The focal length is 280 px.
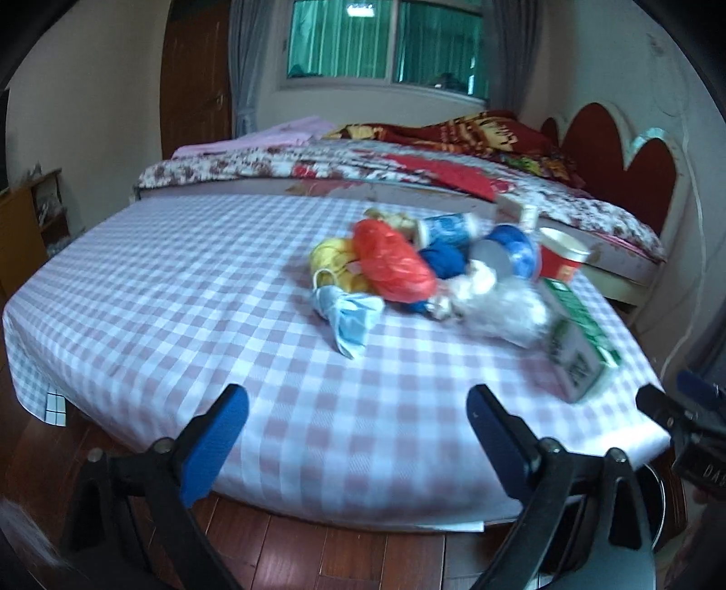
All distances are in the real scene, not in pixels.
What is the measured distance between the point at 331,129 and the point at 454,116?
979mm

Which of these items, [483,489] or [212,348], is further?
[212,348]

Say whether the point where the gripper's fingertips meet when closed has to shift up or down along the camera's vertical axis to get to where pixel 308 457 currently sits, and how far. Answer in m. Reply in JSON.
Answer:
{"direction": "down", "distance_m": 0.060}

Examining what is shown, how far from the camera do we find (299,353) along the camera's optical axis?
0.226 m

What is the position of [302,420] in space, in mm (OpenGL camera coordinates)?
(-35, -75, -176)

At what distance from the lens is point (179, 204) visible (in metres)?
0.552

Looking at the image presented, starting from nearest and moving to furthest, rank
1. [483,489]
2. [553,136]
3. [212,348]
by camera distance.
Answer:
1. [483,489]
2. [212,348]
3. [553,136]

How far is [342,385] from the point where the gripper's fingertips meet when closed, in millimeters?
76

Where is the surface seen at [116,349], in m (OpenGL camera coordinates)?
(-0.238, -0.040, -0.201)

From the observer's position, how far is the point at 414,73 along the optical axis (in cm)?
150.5

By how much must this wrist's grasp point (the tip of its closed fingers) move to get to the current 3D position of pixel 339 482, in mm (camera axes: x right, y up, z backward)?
(-9, -76, -22)

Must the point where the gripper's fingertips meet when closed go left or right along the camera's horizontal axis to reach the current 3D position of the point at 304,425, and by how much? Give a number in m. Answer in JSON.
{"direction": "left", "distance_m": 0.033}

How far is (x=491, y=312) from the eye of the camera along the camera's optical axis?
0.231 meters

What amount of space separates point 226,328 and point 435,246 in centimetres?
23.5

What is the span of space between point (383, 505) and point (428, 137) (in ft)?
5.505

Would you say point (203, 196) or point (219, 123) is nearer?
point (203, 196)

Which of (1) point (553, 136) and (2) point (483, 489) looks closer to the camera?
(2) point (483, 489)

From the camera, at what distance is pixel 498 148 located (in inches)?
44.96

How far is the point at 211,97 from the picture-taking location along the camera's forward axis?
1.536 m

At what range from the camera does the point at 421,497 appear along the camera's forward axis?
0.148m

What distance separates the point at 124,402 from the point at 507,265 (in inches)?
16.26

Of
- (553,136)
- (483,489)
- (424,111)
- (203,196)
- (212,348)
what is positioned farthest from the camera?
(424,111)

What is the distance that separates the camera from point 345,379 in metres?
0.207

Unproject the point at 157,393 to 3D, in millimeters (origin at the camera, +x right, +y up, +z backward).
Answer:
(-158, -68, -175)

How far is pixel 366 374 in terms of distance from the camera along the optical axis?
0.695 ft

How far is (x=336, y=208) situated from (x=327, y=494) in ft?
1.615

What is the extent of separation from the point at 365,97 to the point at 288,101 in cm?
57.8
